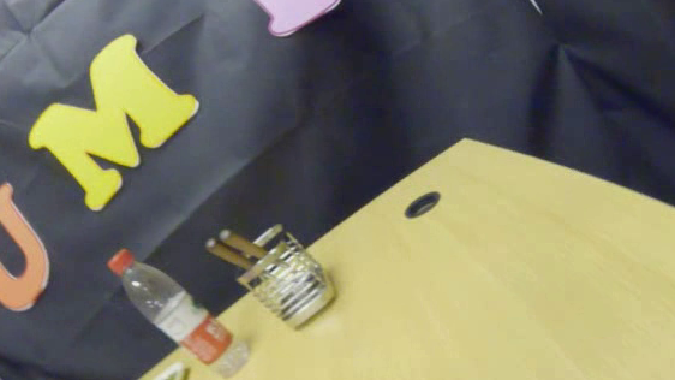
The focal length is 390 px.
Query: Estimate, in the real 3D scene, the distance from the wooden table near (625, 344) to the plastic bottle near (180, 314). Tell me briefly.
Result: Estimated: 18.3 inches.
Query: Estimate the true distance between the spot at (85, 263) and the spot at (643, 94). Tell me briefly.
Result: 49.7 inches or so.
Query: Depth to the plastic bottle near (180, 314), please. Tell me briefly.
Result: Around 17.0 inches.
